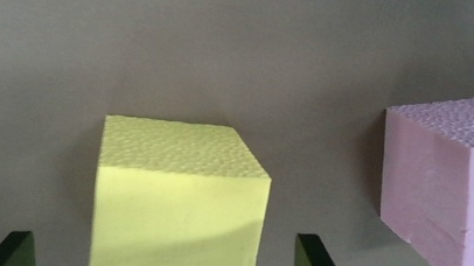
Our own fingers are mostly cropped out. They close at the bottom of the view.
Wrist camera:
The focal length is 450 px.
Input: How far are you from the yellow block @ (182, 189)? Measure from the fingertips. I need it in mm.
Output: approx 32 millimetres
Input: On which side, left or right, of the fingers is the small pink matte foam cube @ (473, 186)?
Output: My answer: right.
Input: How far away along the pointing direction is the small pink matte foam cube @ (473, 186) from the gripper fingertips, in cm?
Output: It's 1.2 centimetres.
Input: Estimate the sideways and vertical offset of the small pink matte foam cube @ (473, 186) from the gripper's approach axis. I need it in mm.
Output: Go 119 millimetres right and 24 millimetres up.
